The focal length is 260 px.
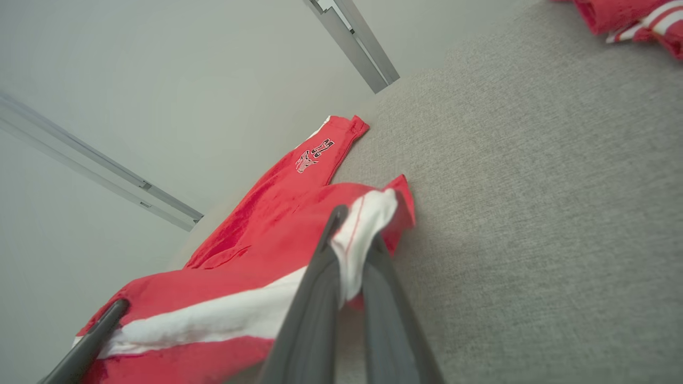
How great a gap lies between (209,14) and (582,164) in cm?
74.0

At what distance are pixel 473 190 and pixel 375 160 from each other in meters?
0.106

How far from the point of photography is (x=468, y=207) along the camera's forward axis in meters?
0.160

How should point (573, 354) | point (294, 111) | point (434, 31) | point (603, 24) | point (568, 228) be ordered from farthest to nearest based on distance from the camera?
point (294, 111)
point (434, 31)
point (603, 24)
point (568, 228)
point (573, 354)

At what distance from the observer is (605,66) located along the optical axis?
15.3cm

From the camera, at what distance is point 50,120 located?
0.880 metres

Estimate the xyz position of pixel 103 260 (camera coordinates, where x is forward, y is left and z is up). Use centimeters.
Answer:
(84.0, 77.5, -22.6)

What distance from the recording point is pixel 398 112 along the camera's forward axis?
0.934ft

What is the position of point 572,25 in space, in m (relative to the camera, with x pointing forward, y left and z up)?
(0.192, -0.179, 0.127)

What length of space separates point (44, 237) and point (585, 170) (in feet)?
3.917

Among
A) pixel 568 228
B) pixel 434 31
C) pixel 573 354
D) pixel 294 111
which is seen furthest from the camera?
pixel 294 111

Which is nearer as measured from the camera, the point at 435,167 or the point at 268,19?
the point at 435,167

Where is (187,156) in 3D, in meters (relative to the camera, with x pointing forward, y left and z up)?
(0.935, 0.543, 0.124)

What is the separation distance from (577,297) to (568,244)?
0.024 metres

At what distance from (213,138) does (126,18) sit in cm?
36.5

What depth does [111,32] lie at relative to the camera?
64.0 cm

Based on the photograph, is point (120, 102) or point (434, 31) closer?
point (434, 31)

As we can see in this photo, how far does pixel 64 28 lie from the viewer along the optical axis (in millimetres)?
640

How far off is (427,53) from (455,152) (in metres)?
0.517

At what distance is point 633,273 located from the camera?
0.320 ft

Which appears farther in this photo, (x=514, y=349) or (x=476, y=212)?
(x=476, y=212)

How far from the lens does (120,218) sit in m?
0.920

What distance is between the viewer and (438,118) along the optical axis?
22.9 centimetres
